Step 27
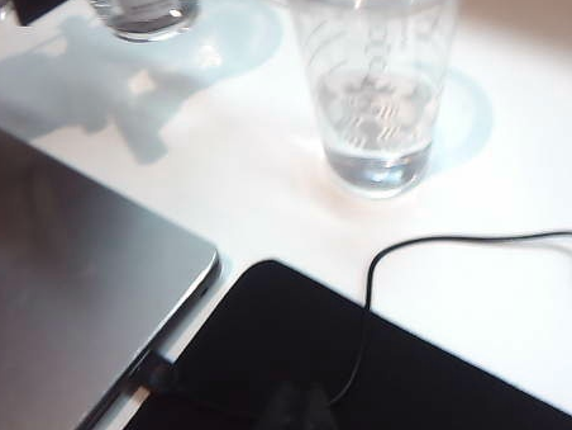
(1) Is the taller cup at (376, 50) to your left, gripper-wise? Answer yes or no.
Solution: No.
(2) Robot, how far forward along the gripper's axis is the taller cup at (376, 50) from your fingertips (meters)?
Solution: ~0.178 meters.
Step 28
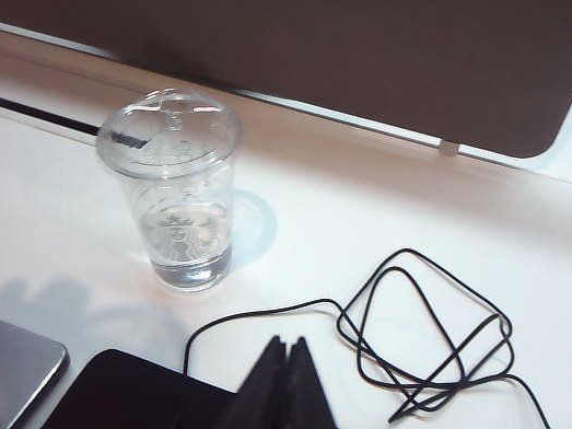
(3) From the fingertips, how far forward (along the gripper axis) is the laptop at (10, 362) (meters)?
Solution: ~0.153 meters.
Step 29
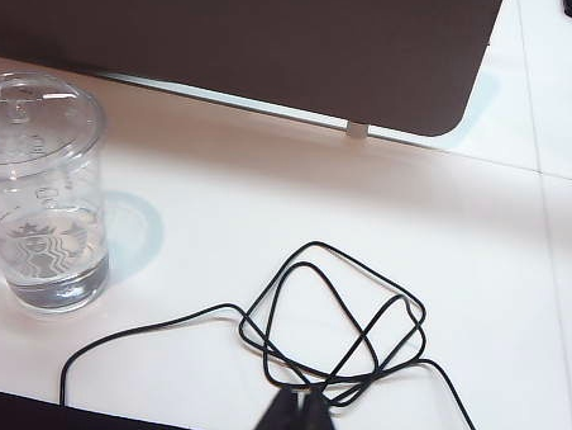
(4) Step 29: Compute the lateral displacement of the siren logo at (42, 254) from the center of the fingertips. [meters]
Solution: Left by 0.193 meters.
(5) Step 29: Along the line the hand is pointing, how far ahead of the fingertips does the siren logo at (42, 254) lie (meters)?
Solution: ~0.219 meters.
